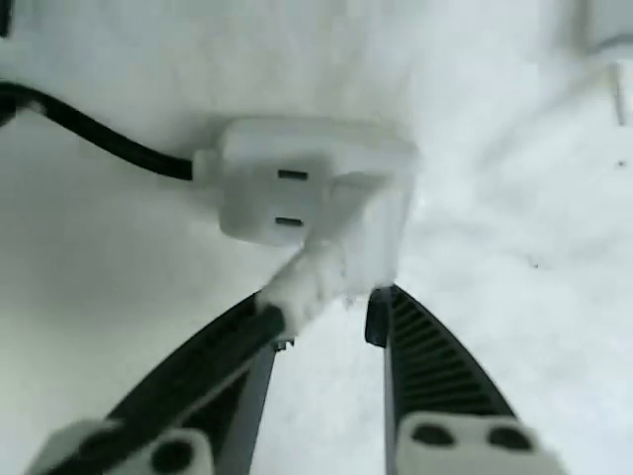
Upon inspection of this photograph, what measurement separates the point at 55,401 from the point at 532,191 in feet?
0.580

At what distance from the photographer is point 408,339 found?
0.347 feet

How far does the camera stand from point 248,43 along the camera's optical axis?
0.113 meters

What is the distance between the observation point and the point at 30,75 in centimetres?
11.8

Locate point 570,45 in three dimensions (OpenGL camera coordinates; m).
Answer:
(0.063, 0.045, -0.110)

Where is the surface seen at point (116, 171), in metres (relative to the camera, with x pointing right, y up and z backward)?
(-0.055, 0.017, -0.127)

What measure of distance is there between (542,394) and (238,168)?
0.404ft

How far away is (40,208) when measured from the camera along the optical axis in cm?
13.3

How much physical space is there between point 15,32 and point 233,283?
89 millimetres

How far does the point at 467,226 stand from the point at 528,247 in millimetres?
19

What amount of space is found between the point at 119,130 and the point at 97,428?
0.078 meters

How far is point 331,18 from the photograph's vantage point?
0.110 m

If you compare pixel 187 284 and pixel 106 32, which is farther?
pixel 187 284

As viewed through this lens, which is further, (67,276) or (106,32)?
(67,276)

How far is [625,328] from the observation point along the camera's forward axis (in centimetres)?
13.9

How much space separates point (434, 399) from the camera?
8.7 centimetres

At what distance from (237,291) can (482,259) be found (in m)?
0.075

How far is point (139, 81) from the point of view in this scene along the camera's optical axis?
0.385 ft

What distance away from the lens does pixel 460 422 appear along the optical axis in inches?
3.11

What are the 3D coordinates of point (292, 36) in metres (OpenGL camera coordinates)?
(-0.005, 0.048, -0.112)
